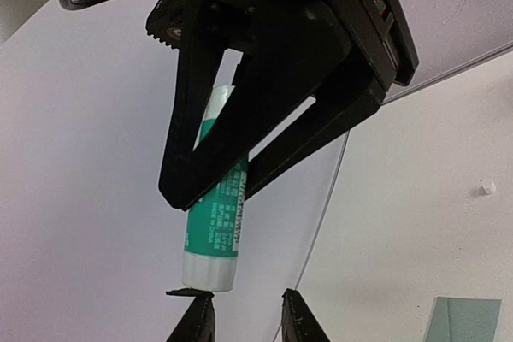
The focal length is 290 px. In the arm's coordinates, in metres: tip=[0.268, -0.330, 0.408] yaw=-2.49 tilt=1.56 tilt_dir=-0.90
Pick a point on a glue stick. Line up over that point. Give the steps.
Glue stick: at (211, 248)
Going straight down, the gripper lands at: (249, 303)
Error right in the image ≈ 0.009 m, ignoring height (the point only appears left of the landing spot because of the viewpoint)
Error up in the image ≈ 0.007 m
Image right, in the arm's axes = (cos(yaw), sin(yaw)) = (cos(-2.49), sin(-2.49)) = (-0.795, -0.606)
Image up, in the arm's axes = (-sin(yaw), cos(yaw)) = (0.606, -0.795)
Move = error right × image right + error up × image up = 0.009 × (-0.795, -0.606) + 0.007 × (0.606, -0.795) = (-0.003, -0.011) m
Target = tip + move = (0.268, -0.330) + (-0.003, -0.011) = (0.265, -0.341) m
Length of the move = √((-0.003)² + (-0.011)²) = 0.011 m
Lined up already (within 0.02 m)? 0.011 < 0.02, so yes
